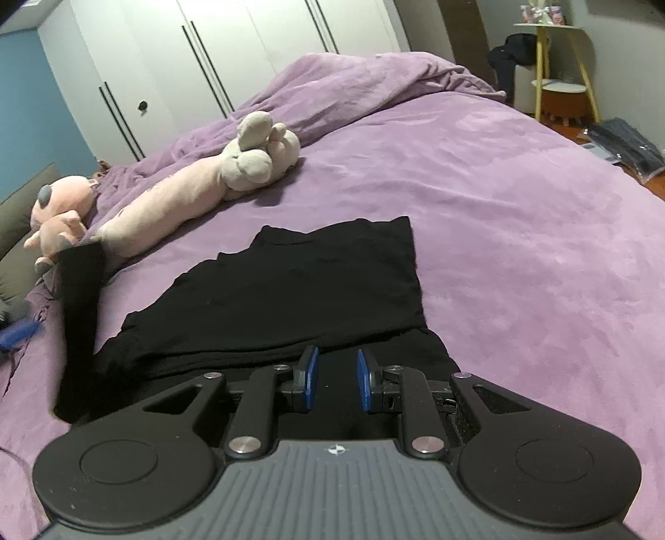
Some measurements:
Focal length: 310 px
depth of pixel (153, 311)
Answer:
Pixel (153, 311) sits about 16.2 in away.
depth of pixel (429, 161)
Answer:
Pixel (429, 161) sits about 17.2 in away.
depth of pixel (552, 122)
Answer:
Pixel (552, 122) sits about 56.5 in away.
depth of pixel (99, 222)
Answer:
Pixel (99, 222) sits about 31.1 in away.
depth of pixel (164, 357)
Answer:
Pixel (164, 357) sits about 12.5 in away.
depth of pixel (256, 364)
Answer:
Pixel (256, 364) sits about 10.7 in away.
